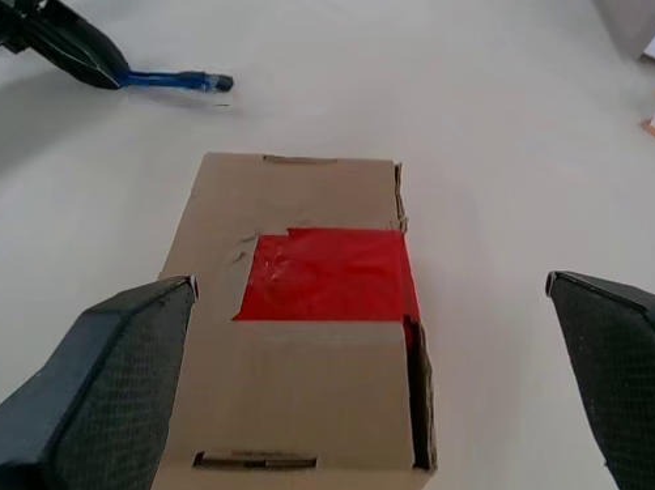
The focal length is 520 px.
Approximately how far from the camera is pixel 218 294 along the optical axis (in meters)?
0.160

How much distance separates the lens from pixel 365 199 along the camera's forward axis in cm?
19.5

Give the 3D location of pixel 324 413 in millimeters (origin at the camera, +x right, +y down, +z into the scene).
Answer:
(-1, 42, 129)

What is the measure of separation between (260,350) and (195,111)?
0.230 metres

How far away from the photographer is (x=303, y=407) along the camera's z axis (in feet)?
0.426

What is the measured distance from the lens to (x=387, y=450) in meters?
0.122

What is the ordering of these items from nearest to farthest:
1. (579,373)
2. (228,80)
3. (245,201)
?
(579,373) < (245,201) < (228,80)

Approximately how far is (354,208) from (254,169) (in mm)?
46

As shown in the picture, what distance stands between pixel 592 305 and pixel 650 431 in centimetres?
2.3

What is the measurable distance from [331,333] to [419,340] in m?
0.025

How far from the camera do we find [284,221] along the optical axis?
0.605 feet

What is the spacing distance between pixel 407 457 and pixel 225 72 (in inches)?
12.28

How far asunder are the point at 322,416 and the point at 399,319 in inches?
1.53

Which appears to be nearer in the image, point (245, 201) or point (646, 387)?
point (646, 387)

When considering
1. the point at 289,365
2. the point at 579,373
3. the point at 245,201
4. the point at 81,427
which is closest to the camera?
the point at 81,427

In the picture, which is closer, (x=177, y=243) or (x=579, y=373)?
(x=579, y=373)

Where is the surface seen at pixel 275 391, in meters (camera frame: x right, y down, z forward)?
(-0.013, 0.038, 0.133)

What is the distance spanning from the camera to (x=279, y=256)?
0.563 ft

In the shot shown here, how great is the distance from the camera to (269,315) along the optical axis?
0.154 meters

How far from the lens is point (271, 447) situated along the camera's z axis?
122mm

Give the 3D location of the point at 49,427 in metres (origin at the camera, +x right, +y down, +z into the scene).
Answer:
(-0.031, 0.020, 0.058)

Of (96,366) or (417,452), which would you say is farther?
(417,452)

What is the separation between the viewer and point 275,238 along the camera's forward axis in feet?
0.584
